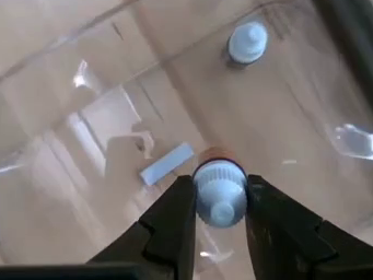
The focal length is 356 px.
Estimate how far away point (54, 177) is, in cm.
20.7
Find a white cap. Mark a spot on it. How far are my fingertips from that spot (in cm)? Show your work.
Where the fingertips would meet: pixel (223, 189), depth ~ 10.9 cm
White cap: pixel (248, 43), depth ~ 15.8 cm
Forward = object depth - fingertip depth = 15.8 - 10.9 = 4.9 cm
Right of the fingertips ~ 1.6 cm
Down from the fingertips ~ -5.7 cm
Total distance = sqrt(forward**2 + right**2 + down**2) = sqrt(4.9**2 + 1.6**2 + (-5.7)**2) = 7.7 cm
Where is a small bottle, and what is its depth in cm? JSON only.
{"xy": [217, 194], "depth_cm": 9.6}
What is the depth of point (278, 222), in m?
0.074
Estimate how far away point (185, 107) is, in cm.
20.6
